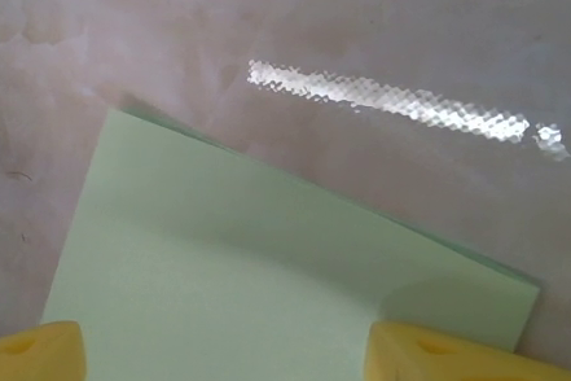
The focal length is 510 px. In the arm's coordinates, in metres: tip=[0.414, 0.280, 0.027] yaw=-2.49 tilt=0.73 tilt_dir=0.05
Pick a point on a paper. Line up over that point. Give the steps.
Paper: at (225, 284)
Where the gripper would land: (274, 317)
Offset right in the image: about -0.013 m
Offset up in the image: about 0.005 m
Image right, in the arm's axes = (cos(yaw), sin(yaw)) = (cos(-2.49), sin(-2.49)) = (-0.795, -0.606)
Image up, in the arm's axes = (-sin(yaw), cos(yaw)) = (0.606, -0.795)
Move = offset right * image right + offset up * image up = -0.013 * (-0.795, -0.606) + 0.005 * (0.606, -0.795) = (0.013, 0.004) m
Goal = tip + move = (0.414, 0.280) + (0.013, 0.004) = (0.427, 0.284) m
Length of the move = sqrt(0.013^2 + 0.004^2) = 0.014 m
Lined up before the move (within 0.02 m)? 0.014 < 0.02, so yes
